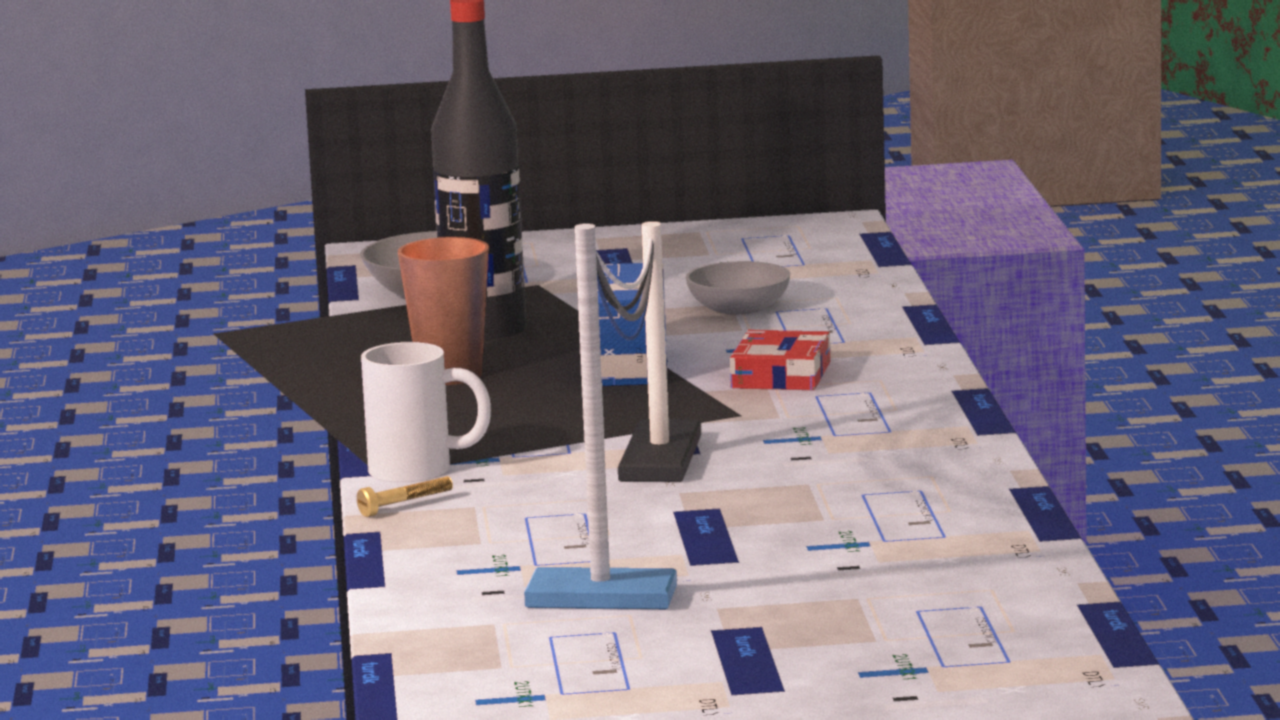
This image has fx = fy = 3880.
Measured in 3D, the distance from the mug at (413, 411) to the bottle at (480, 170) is 0.4 m.
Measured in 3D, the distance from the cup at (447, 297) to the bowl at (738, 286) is 0.4 m.
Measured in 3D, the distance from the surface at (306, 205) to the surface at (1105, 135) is 1.4 m.
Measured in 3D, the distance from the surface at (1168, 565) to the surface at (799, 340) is 1.6 m.
